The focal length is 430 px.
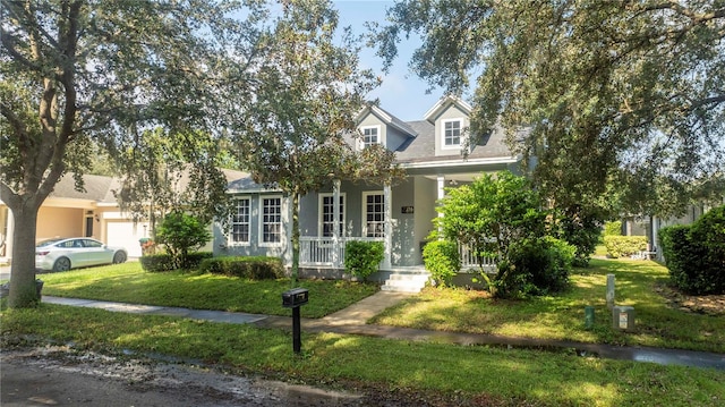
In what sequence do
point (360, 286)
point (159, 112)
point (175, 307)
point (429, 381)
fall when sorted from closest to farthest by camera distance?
point (429, 381) < point (159, 112) < point (175, 307) < point (360, 286)

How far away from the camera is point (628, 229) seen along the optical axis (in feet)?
104

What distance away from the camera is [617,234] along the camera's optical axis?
29500 mm

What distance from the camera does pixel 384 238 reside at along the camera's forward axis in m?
13.9

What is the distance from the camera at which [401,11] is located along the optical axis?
7.52 metres

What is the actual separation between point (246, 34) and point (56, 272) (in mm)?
14541

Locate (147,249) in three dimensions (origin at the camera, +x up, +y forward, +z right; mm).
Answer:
(-2027, 18828, -9368)

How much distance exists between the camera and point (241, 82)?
867cm

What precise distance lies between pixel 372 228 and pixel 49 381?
35.1 ft

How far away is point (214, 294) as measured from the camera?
11602mm

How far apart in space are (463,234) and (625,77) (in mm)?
4629

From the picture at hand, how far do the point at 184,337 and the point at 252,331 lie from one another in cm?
113

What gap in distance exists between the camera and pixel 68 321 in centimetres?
870

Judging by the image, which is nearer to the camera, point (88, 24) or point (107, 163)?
point (88, 24)

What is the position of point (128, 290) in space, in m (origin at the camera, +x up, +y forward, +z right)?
(-2.52, 12.46, -6.76)

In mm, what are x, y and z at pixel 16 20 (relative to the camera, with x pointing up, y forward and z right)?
(3037, 7184, -5762)

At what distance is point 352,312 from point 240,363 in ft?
12.7

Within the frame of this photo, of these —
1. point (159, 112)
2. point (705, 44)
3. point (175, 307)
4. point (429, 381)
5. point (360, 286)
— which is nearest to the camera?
point (429, 381)

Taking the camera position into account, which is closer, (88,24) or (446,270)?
(88,24)

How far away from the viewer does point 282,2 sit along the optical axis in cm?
1014

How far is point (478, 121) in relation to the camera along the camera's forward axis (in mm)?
8469

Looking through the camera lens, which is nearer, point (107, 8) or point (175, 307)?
point (107, 8)

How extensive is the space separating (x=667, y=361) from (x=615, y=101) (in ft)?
15.3
